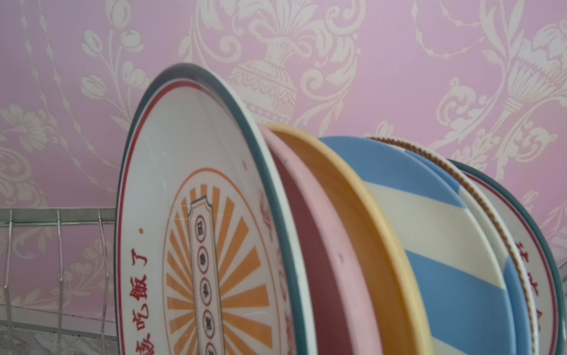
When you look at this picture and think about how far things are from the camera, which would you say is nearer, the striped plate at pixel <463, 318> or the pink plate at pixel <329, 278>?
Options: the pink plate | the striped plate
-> the pink plate
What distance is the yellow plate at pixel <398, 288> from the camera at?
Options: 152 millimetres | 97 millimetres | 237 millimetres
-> 97 millimetres
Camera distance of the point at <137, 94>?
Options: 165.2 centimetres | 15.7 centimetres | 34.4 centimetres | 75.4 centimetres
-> 34.4 centimetres
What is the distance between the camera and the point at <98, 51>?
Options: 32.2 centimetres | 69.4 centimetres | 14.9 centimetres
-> 32.2 centimetres
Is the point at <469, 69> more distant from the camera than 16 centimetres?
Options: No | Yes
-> Yes
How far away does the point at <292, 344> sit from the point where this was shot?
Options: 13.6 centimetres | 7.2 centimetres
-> 7.2 centimetres
